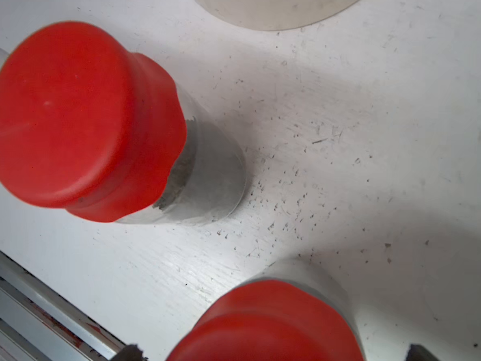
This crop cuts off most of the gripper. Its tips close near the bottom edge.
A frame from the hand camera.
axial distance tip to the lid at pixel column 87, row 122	1.2 inches
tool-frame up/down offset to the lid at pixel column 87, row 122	up: 2.7 inches
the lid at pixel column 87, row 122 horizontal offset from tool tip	left: 2.5 inches
